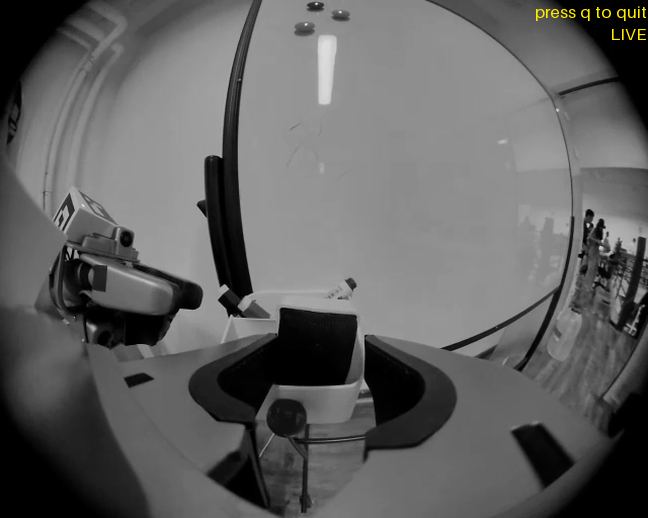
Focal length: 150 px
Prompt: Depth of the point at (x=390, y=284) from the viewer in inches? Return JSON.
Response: {"value_in": 7.2}

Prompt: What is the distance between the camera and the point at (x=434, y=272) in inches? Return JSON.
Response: {"value_in": 7.1}

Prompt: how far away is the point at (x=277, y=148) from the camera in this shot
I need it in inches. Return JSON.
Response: {"value_in": 5.6}

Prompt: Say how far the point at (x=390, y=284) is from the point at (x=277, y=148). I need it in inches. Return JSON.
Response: {"value_in": 8.1}

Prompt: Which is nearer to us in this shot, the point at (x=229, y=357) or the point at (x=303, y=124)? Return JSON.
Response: {"value": "point at (x=229, y=357)"}

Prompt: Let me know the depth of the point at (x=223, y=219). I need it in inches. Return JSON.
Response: {"value_in": 6.0}

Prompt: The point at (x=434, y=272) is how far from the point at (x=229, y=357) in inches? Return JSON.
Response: {"value_in": 9.2}

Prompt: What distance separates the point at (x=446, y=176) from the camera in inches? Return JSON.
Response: {"value_in": 5.9}

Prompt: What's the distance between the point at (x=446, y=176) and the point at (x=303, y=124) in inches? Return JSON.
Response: {"value_in": 7.2}

